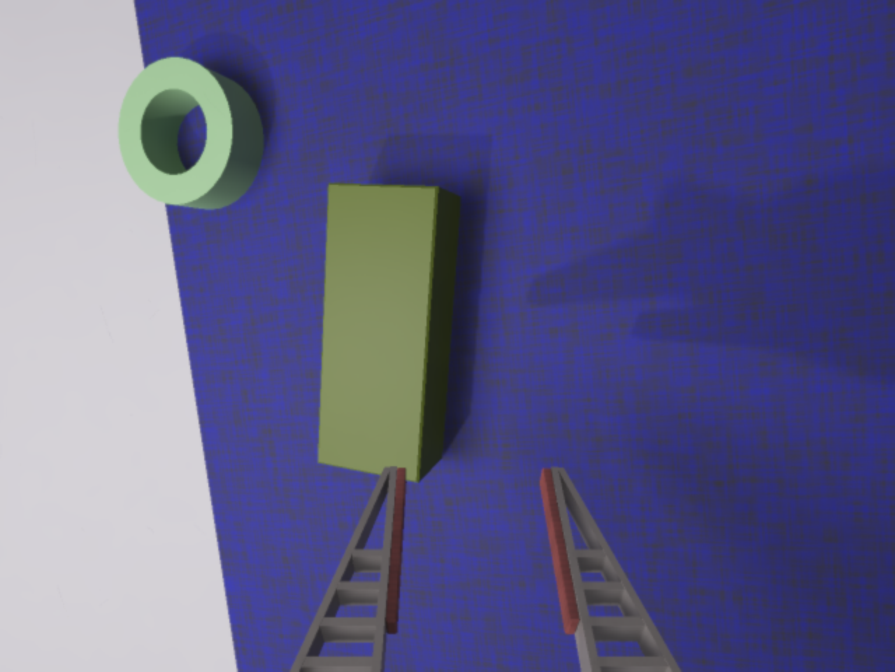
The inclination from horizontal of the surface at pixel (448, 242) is 90°.
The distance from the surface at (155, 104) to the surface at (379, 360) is 0.138 m.
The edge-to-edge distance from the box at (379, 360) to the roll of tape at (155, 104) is 0.048 m.
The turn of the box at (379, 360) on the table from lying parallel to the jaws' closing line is 86°.
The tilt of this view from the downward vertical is 19°.
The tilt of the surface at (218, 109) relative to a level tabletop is 0°.
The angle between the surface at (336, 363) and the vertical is 90°.
